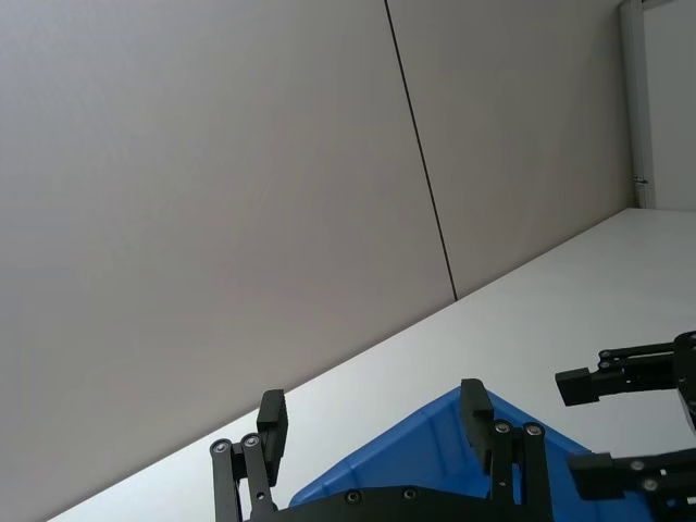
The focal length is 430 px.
**Question:** How far is the spot at (179, 173) from me, looking through this camera (meters)?
**Answer:** 0.462m.

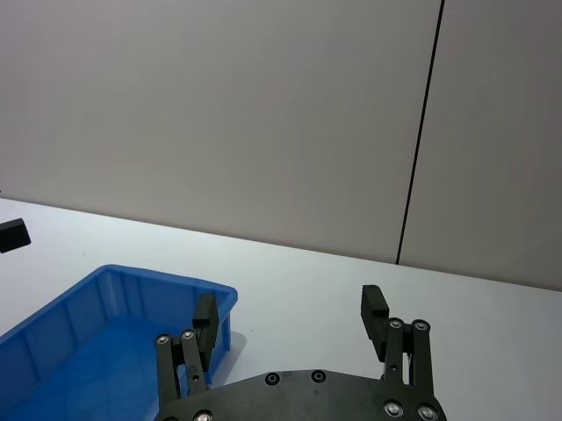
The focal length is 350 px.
**Question:** How far is the spot at (489, 187) from me, looking through this camera (meters)?
**Answer:** 0.483m.

